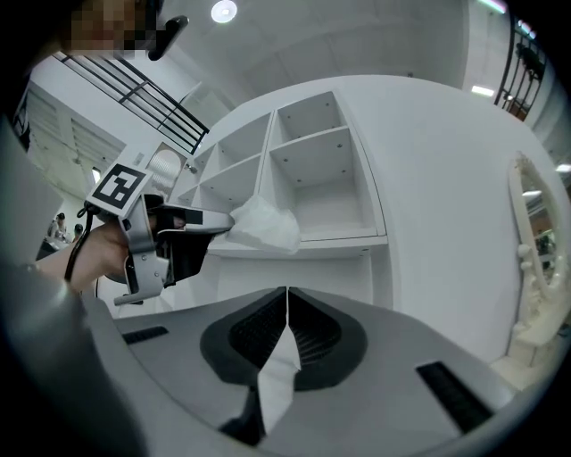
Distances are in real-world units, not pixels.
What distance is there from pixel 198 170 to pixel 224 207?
17.96 inches

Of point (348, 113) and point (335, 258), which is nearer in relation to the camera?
point (348, 113)

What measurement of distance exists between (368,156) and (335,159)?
0.18m

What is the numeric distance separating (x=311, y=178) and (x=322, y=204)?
120 millimetres

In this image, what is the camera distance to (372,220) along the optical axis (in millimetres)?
253

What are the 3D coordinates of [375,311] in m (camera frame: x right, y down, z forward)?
(0.051, 0.050, 0.062)

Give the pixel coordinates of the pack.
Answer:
(263,225)

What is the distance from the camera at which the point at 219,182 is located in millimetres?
601

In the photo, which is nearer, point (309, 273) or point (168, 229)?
point (168, 229)

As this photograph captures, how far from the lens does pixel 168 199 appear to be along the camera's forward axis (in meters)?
0.68

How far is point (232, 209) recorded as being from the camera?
0.81 metres

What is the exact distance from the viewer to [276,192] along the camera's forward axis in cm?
44.0

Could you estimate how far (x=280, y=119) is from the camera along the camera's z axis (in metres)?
0.54

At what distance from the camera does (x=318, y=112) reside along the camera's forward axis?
0.52m

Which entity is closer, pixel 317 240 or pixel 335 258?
pixel 317 240

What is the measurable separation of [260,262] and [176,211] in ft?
1.63

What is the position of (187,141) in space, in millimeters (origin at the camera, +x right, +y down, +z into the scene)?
(-1951, -1649, 2048)

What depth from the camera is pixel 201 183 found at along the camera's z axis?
607 mm
